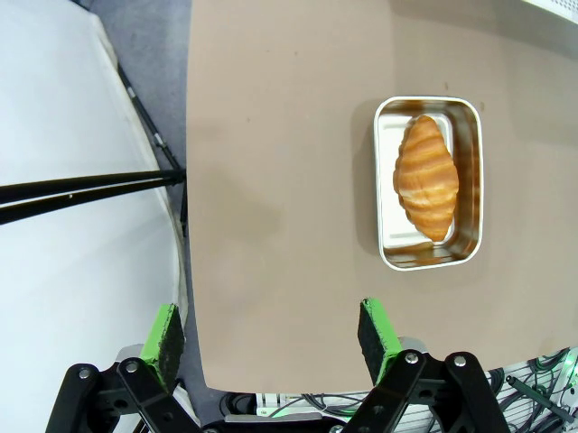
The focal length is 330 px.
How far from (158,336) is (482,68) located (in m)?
0.456

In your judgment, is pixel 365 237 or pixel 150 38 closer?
pixel 365 237

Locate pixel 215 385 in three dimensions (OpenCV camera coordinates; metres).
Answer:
(-0.098, 0.240, 0.438)

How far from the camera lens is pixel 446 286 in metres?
0.396

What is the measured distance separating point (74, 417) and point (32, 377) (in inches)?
25.12

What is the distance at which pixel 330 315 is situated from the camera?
0.408 m

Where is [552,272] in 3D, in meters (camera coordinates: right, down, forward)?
(0.427, 0.078, 0.389)

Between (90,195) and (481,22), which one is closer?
(481,22)

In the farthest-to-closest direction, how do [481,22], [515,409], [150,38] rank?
[150,38], [515,409], [481,22]

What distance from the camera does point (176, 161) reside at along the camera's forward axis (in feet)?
3.878

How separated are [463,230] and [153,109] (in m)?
1.166

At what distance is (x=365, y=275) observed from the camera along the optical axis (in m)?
0.396

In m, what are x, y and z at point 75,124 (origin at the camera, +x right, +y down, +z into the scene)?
(-0.614, -0.296, 0.810)

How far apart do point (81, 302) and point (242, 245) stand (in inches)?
21.33

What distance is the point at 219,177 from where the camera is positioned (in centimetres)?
37.8

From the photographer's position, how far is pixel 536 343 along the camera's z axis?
1.354 ft

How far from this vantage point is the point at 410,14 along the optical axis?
0.331 meters

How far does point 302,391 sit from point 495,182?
1.292 feet

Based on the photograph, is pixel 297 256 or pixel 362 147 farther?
pixel 297 256

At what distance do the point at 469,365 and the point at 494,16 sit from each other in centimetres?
47.2

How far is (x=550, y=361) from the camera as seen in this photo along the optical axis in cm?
58.3

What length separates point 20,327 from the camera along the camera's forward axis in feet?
1.561

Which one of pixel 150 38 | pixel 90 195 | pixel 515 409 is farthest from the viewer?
pixel 150 38
